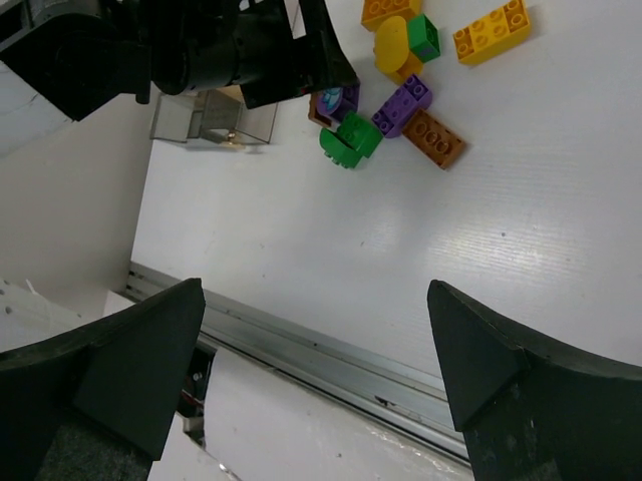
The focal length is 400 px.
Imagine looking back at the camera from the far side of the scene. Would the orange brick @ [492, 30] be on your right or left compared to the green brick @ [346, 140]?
Left
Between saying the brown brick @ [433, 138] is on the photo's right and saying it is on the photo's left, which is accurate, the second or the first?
The first
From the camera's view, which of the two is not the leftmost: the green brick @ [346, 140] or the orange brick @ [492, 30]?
The orange brick
